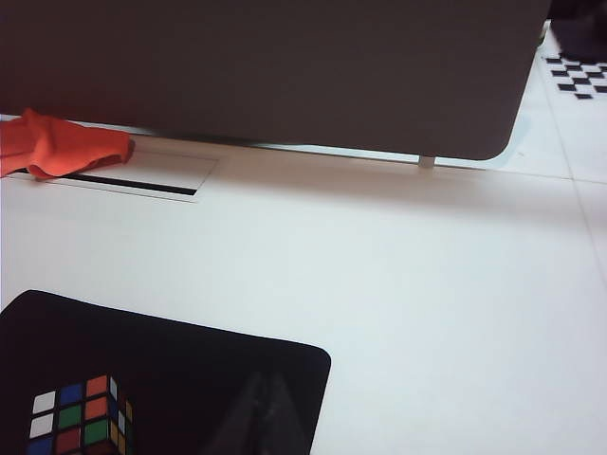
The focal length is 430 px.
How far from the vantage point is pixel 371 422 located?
1.215 feet

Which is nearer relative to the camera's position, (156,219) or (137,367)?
(137,367)

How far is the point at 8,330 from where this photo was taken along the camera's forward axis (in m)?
0.45

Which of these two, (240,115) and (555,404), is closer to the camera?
(555,404)

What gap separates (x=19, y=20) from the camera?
2.078ft

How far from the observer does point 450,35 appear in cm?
51.3

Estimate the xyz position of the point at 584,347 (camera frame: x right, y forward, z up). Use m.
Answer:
(0.266, 0.417, -0.117)

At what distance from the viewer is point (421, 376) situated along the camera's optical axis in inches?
15.77

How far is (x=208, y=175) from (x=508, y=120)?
0.43 m

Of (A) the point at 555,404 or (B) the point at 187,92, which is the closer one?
(A) the point at 555,404

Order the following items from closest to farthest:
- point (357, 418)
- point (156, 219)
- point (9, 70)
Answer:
point (357, 418) → point (156, 219) → point (9, 70)

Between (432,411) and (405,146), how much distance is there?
38.5 cm

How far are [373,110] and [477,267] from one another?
258mm

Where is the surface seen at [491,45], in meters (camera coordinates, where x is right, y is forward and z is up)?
(0.215, 0.511, 0.212)

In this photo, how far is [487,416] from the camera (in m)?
0.37

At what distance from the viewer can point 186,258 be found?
1.739ft

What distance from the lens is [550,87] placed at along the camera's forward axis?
843mm

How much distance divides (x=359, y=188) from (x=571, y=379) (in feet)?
1.13

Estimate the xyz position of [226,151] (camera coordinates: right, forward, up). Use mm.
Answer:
(-138, 718, 125)

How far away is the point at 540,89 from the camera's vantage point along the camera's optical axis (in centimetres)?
83.7

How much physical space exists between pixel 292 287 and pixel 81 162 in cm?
42.9

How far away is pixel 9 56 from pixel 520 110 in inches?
34.13

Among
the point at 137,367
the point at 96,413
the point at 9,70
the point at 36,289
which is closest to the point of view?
the point at 96,413
